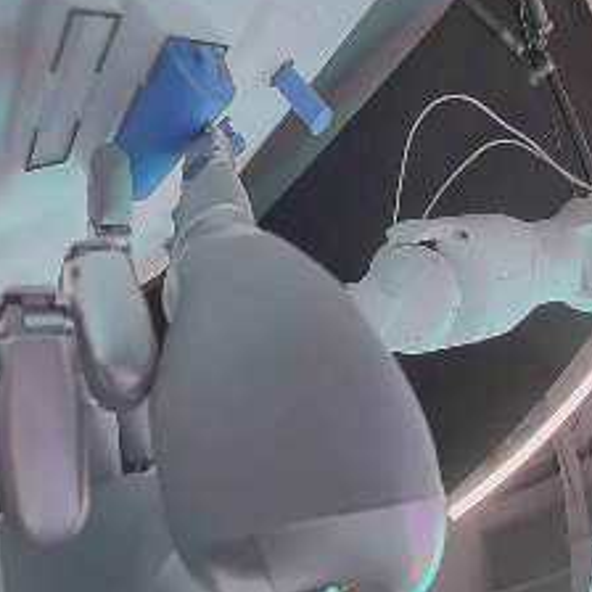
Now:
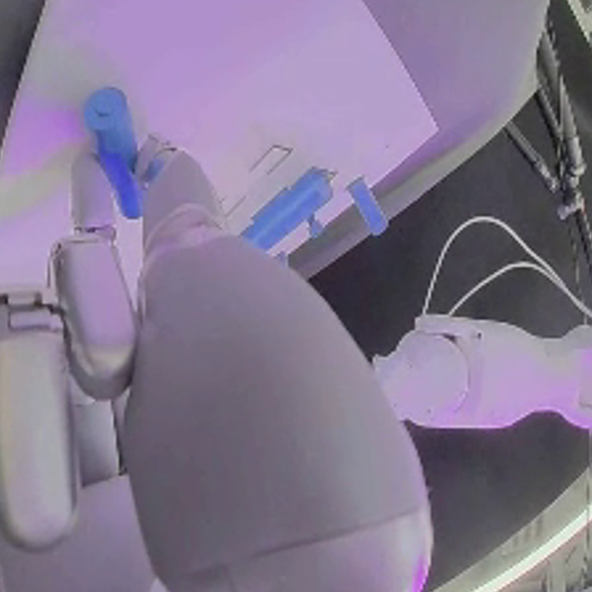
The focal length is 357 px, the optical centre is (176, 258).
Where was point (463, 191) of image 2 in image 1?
[422, 73]
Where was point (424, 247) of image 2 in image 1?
[387, 143]
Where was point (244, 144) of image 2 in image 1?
[42, 38]
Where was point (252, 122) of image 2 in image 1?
out of view
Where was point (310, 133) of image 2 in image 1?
out of view
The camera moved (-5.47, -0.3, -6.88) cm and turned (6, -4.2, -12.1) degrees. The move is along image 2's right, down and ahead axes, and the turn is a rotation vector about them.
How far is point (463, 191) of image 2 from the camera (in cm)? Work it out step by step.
Same point in image 1: (422, 73)
Lens distortion: too large to triangulate
Estimated depth ≈ 58.7 cm
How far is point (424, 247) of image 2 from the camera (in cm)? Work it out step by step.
Same point in image 1: (387, 143)
Lens distortion: too large to triangulate
Estimated depth ≈ 65.1 cm
